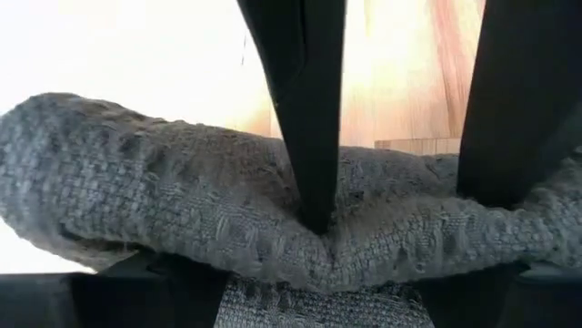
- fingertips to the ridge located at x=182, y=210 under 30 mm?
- No
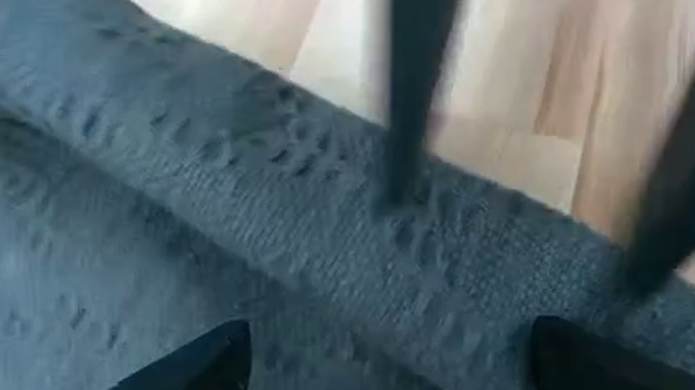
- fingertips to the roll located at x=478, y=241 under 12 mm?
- No
